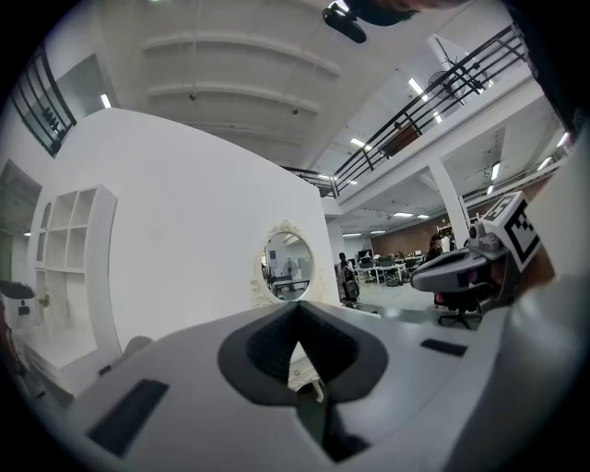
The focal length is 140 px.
Depth estimate for the surface at column 174, row 296, please. (in feet) Return JSON.
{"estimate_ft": 2.4}
The surface at column 368, row 218: less than 6 ft from camera? Return JSON.
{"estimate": false}
What is the true 3D distance from the surface at column 363, row 199 to the surface at column 292, row 294? (in feet) Return JSON.
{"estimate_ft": 9.4}
